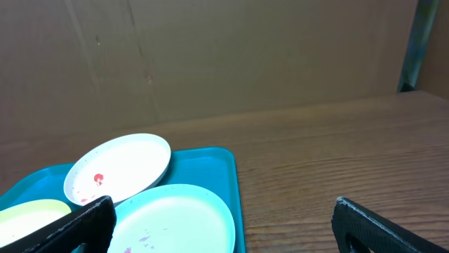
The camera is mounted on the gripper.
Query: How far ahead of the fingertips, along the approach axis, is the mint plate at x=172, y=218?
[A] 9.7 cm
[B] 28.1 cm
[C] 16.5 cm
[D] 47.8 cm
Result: [C]
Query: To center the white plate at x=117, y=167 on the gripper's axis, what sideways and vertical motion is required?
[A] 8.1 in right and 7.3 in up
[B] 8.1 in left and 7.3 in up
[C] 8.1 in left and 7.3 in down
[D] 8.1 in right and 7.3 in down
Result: [C]
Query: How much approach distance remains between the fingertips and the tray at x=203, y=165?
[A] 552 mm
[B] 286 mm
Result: [B]
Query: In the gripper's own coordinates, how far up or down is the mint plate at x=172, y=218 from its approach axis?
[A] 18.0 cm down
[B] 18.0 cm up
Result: [A]
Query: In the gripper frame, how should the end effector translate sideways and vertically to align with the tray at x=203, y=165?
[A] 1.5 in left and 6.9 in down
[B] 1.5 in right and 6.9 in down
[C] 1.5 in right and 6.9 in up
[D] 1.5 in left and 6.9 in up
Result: [A]
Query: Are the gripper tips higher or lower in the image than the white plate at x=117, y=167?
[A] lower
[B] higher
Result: [A]
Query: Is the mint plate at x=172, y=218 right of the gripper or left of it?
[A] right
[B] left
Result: [B]
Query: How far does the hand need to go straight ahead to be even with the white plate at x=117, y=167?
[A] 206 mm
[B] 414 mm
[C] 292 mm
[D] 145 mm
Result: [C]
